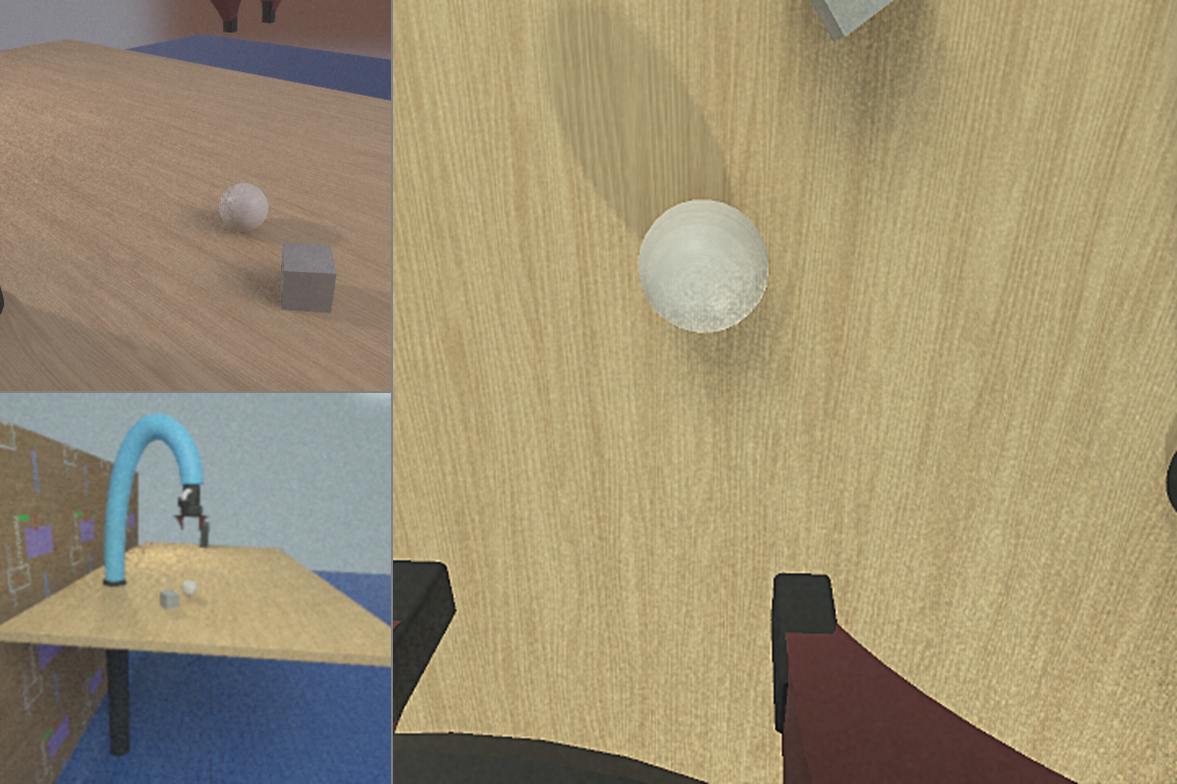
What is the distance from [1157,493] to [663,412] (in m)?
0.280

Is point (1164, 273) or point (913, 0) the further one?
point (1164, 273)

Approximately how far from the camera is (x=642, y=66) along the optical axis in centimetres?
27.2

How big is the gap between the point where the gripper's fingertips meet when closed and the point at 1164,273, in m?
0.316

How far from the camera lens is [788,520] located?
0.381m

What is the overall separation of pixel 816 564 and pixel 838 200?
0.215 m

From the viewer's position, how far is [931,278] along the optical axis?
1.044 feet

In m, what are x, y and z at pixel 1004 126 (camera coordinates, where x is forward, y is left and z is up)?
(0.289, -0.095, 0.115)

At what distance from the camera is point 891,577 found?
0.402 metres

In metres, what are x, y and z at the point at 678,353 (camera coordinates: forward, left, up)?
(0.331, 0.055, 0.020)

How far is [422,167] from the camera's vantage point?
28.7cm

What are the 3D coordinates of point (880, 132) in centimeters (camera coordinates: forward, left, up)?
(28.8, -4.2, 11.3)

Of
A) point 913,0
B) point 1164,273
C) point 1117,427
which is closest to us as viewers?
point 913,0

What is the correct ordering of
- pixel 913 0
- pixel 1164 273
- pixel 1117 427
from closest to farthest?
pixel 913 0, pixel 1164 273, pixel 1117 427

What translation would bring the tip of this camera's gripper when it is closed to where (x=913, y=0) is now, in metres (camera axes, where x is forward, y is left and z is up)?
(0.166, -0.078, 0.189)

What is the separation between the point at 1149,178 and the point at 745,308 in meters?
0.192

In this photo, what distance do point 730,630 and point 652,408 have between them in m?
0.167

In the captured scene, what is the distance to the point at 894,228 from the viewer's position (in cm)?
30.7

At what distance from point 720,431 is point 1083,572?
23.7 centimetres

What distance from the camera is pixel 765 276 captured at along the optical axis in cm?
27.8

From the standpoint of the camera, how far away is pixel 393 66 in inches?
10.56

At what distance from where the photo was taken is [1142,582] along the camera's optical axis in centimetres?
40.8

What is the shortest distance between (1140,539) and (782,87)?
0.322 m

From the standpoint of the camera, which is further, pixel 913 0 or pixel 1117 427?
pixel 1117 427
